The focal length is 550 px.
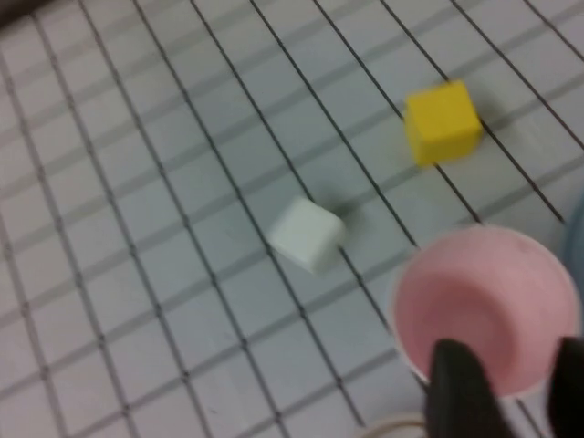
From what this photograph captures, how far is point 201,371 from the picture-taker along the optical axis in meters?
0.341

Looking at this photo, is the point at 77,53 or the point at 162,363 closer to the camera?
the point at 162,363

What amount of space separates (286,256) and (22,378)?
0.189 metres

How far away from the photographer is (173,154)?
1.310 feet

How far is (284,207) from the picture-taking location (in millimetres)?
369

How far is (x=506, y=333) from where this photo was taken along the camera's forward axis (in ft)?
0.919

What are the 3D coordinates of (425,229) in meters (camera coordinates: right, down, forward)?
(0.089, 0.002, 0.350)

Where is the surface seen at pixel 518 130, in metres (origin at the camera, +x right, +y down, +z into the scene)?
(0.152, -0.062, 0.362)

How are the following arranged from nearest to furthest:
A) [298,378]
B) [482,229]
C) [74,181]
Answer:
[482,229] < [298,378] < [74,181]

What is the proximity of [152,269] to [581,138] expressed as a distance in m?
0.290

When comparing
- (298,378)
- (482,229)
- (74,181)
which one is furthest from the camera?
(74,181)

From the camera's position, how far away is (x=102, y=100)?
1.402 feet

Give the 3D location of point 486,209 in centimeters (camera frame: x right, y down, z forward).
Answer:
(12.6, -1.0, 34.8)

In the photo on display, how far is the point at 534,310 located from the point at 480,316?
2.9 centimetres

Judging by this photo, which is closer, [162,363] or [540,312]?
[540,312]

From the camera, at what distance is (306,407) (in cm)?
32.4

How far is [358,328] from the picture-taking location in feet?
1.098

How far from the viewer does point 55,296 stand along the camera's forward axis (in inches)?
14.84

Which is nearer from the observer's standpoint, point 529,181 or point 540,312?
point 540,312

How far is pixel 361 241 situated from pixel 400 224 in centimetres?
2.7

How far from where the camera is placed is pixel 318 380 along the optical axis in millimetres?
328

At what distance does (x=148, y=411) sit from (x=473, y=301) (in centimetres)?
20.2

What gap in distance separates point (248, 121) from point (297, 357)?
171 millimetres
